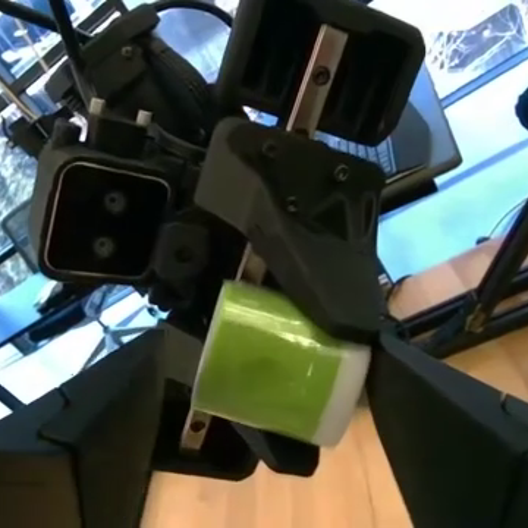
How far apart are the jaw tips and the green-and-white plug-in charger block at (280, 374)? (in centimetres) 0.9
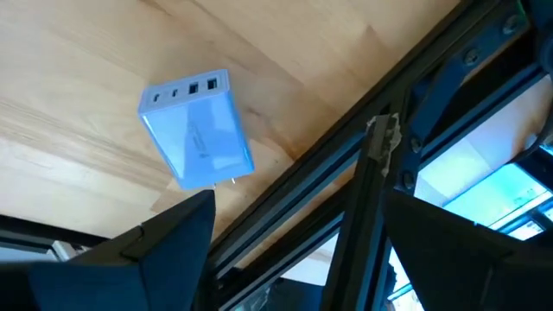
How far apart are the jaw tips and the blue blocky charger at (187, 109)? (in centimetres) 7.0
